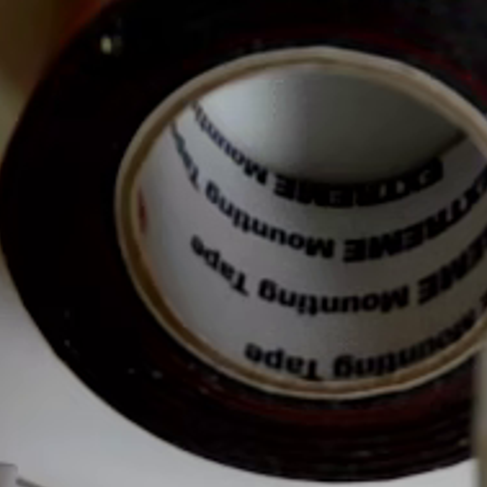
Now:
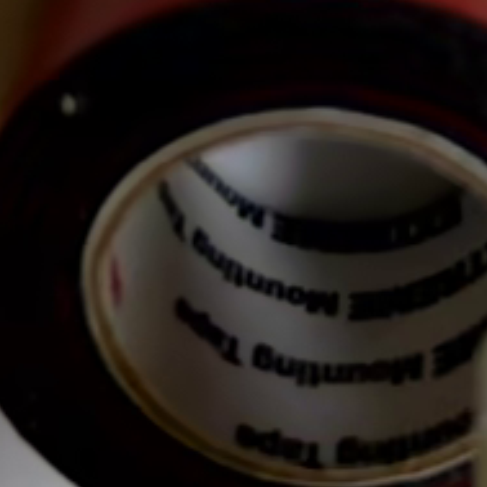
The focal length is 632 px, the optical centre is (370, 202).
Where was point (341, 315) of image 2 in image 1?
[337, 257]
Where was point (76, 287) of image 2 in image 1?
[110, 209]
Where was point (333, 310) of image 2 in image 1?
[330, 253]
